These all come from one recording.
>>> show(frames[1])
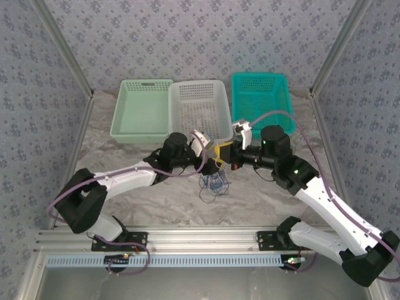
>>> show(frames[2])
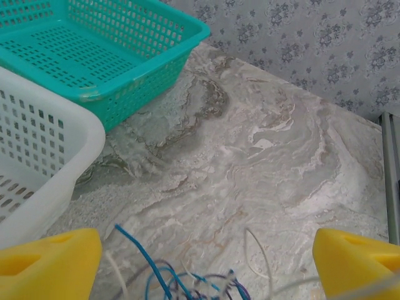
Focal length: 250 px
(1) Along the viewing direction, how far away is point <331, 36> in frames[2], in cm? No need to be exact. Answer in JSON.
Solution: {"result_cm": 51}
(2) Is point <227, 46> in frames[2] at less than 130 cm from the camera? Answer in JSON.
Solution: {"result": true}
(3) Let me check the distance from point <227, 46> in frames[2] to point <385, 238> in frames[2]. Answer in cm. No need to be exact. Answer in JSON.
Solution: {"result_cm": 52}
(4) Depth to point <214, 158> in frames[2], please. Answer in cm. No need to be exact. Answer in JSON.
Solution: {"result_cm": 34}
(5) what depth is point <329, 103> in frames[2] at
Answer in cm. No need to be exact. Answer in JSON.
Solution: {"result_cm": 52}
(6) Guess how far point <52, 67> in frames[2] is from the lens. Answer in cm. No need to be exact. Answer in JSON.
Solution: {"result_cm": 39}
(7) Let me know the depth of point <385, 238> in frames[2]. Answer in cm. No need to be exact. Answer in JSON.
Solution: {"result_cm": 32}
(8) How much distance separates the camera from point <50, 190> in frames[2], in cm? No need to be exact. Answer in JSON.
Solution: {"result_cm": 16}
